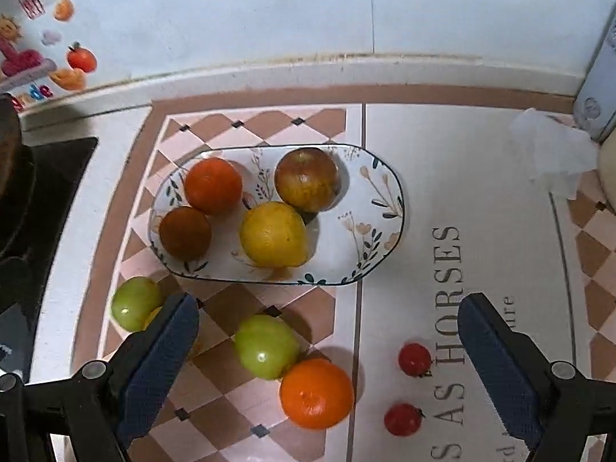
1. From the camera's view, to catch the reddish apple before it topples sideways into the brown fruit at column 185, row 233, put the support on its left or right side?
left
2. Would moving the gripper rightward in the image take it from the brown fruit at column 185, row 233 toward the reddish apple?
yes
